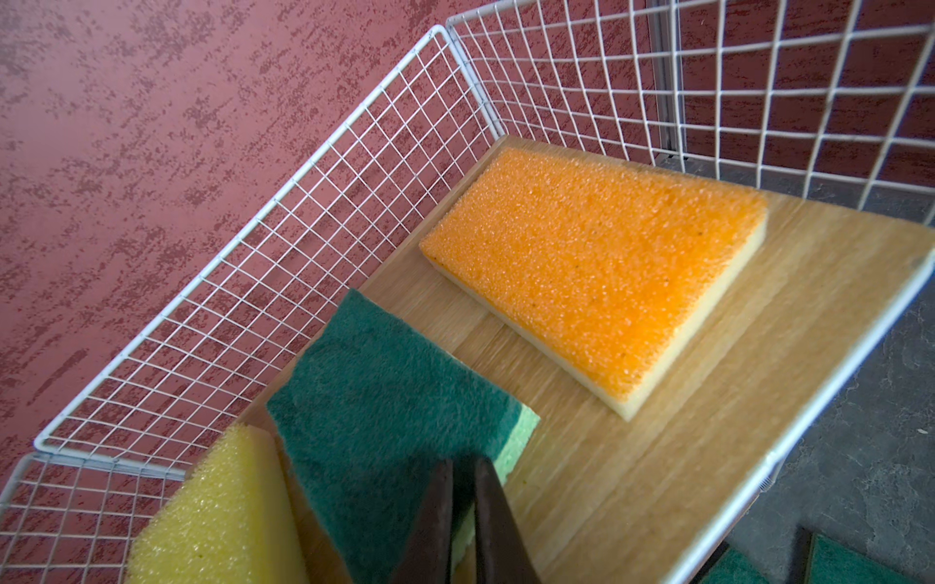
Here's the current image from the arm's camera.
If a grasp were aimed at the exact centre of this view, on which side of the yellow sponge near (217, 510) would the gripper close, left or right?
Right.
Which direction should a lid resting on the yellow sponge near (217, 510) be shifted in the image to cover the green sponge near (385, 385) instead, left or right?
Right.
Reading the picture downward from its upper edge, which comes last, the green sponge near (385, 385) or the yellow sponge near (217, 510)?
The yellow sponge.
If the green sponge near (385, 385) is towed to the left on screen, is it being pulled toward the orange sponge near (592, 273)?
No.
